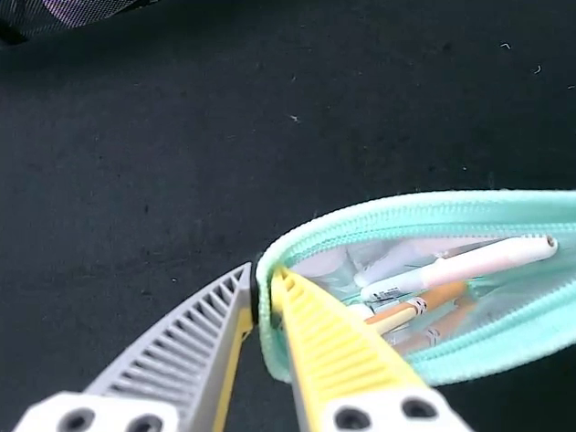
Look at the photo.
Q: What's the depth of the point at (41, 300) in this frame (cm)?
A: It's about 32cm away.
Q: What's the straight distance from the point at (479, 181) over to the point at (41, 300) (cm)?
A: roughly 33cm
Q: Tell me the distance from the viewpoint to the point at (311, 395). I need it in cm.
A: I'd estimate 8cm.
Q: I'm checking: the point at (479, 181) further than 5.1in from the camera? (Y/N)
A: Y
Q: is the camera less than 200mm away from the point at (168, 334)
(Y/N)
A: Y
